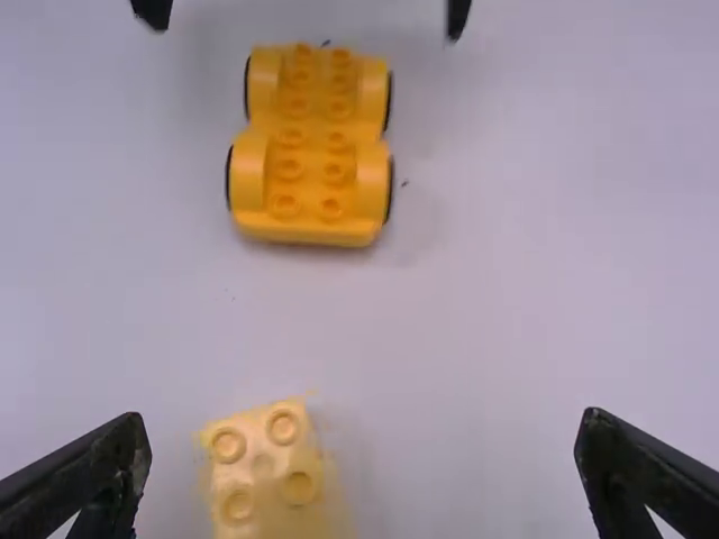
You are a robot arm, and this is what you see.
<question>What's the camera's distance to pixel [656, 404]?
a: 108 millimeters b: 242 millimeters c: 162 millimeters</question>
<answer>c: 162 millimeters</answer>
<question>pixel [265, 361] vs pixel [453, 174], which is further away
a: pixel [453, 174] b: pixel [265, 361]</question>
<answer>a: pixel [453, 174]</answer>
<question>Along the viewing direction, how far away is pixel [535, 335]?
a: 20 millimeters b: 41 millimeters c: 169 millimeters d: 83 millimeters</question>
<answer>c: 169 millimeters</answer>
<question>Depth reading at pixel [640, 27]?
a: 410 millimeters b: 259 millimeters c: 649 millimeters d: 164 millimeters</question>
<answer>b: 259 millimeters</answer>
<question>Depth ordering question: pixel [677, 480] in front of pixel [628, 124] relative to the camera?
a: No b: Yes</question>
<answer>b: Yes</answer>
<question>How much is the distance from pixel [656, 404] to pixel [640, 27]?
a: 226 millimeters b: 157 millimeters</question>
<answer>a: 226 millimeters</answer>
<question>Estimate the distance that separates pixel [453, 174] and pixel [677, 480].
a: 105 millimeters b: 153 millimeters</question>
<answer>b: 153 millimeters</answer>
